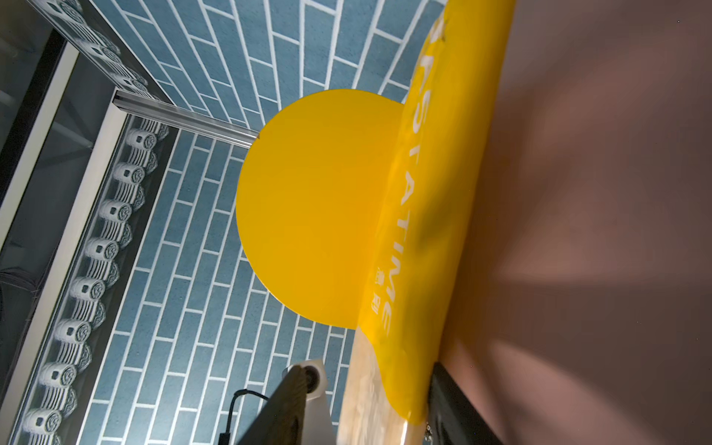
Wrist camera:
Question: depth from camera for the spot at pixel <312, 220>
Answer: 22.2 cm.

Question: Report the depth value at the spot at pixel <99, 329>.
Answer: 51.2 cm.

Question: Answer this for the image: the spot at pixel <265, 22> closer to the camera than the spot at pixel <270, 414>? True or false?
Answer: False.

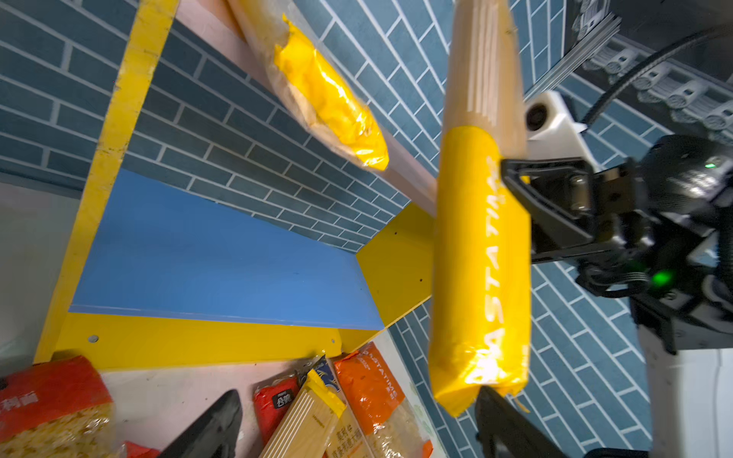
Question: depth from camera for the spot at pixel <275, 48>
Answer: 9.6 cm.

Question: Report the depth value at the spot at pixel <649, 200>.
Answer: 16.9 cm.

Question: Answer this for the image: the spot at pixel <260, 423> closer to the camera than the spot at pixel <155, 231>? True or false?
Answer: False.

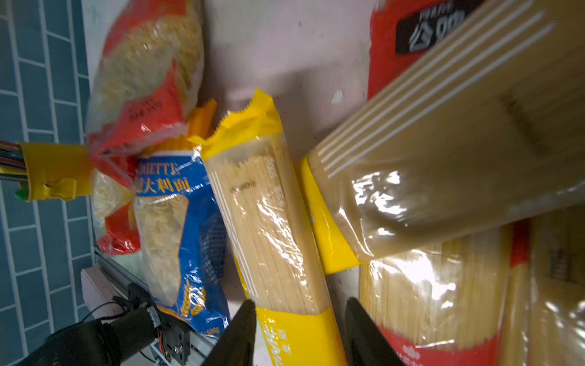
Question: depth from camera for the spot at pixel <70, 137>
Answer: 47.3 cm.

Question: Report the depth value at the spot at pixel <498, 256>.
Answer: 11.2 cm.

Question: Answer this for the image: the spot at pixel <278, 281> closer to the camera than the spot at pixel <105, 62>? True or false?
Answer: True.

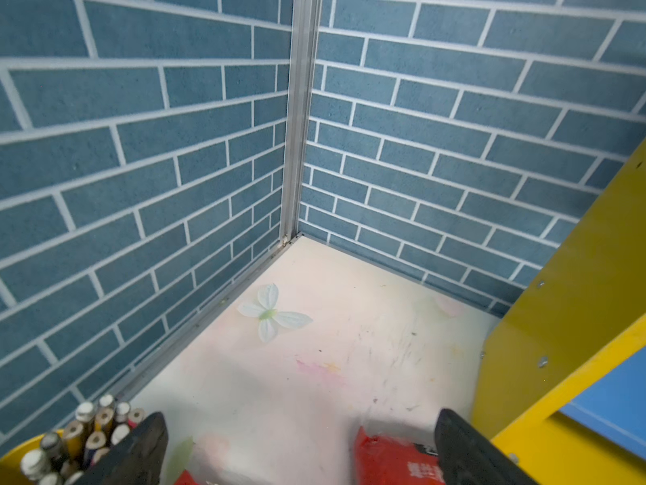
Question: depth from camera for the spot at pixel <275, 308>
Answer: 42.9 cm.

Question: Report the depth value at the spot at pixel <7, 296>.
Answer: 20.9 cm.

Question: Answer this for the image: the spot at pixel <277, 150> closer to the camera than the spot at pixel <263, 332>? True or false?
Answer: False.

